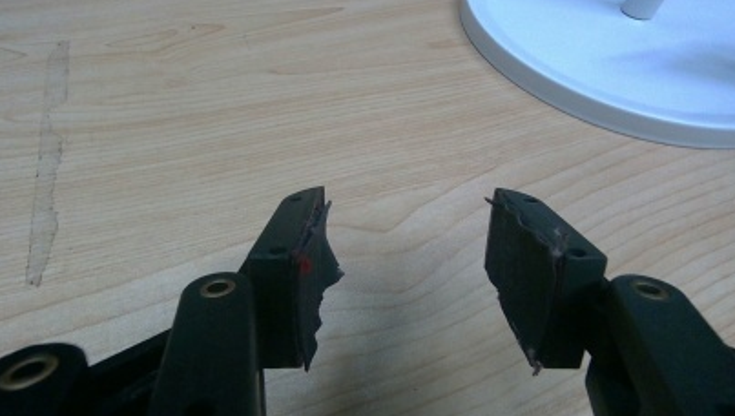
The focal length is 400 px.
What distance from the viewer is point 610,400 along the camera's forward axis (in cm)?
6.5

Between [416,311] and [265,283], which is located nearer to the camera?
[265,283]

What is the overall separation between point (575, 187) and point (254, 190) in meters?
0.136

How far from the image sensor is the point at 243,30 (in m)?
0.229

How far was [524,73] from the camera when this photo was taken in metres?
0.201

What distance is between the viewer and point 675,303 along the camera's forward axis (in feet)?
0.208

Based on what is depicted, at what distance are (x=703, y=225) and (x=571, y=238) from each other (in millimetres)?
127

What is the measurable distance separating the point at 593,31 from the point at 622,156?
0.280ft

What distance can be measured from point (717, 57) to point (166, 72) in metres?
0.293

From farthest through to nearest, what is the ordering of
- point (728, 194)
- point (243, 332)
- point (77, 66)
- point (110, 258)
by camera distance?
point (77, 66)
point (728, 194)
point (110, 258)
point (243, 332)

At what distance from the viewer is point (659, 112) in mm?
181

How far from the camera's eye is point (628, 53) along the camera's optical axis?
209 millimetres

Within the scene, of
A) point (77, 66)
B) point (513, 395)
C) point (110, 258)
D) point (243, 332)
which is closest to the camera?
point (243, 332)

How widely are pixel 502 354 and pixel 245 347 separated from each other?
9.6 cm

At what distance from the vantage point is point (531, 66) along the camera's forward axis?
0.197 meters

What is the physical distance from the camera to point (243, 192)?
0.529ft

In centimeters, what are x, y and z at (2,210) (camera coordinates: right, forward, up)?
(-14.0, 15.2, -0.1)

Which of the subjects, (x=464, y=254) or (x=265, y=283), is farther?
(x=464, y=254)

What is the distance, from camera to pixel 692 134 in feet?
0.589

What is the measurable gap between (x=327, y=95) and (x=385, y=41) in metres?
0.058

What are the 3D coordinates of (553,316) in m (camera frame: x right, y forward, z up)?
(0.035, 0.075, -0.021)

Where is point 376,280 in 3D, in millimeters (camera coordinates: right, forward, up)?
(3, 141, -26)

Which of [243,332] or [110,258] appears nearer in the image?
[243,332]
